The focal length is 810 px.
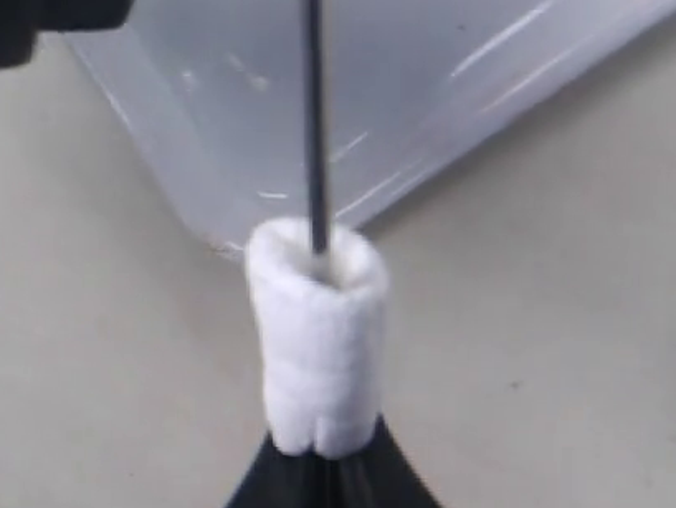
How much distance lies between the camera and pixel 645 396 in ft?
0.662

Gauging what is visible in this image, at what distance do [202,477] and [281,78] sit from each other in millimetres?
127

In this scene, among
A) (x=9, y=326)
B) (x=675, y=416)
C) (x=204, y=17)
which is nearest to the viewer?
(x=675, y=416)

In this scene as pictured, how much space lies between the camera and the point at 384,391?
0.228 metres

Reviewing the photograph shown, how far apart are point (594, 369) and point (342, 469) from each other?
125 mm

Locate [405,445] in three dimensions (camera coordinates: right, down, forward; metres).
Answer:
(0.019, 0.054, 0.229)

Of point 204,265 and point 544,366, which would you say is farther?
point 204,265

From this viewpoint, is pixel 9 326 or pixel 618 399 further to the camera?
pixel 9 326

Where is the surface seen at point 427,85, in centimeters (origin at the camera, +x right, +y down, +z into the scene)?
(2.2, -4.2, 20.5)

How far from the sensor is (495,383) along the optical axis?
0.707ft

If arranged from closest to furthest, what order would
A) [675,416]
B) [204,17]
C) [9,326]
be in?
[675,416], [204,17], [9,326]

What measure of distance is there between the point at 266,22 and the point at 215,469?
13.6cm

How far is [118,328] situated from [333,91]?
0.346 ft

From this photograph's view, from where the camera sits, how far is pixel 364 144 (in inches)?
8.39

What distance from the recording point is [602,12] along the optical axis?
0.186m

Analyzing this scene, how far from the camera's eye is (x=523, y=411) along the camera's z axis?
0.702 feet

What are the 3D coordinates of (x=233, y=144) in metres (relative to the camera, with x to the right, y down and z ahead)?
(-0.029, -0.031, 0.229)

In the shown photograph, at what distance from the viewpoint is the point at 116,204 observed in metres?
0.250

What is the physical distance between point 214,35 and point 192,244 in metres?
0.061

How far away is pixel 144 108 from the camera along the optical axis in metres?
0.239

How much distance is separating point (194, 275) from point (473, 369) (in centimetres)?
8.7

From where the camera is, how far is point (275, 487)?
0.093 metres

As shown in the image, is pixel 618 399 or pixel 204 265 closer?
pixel 618 399
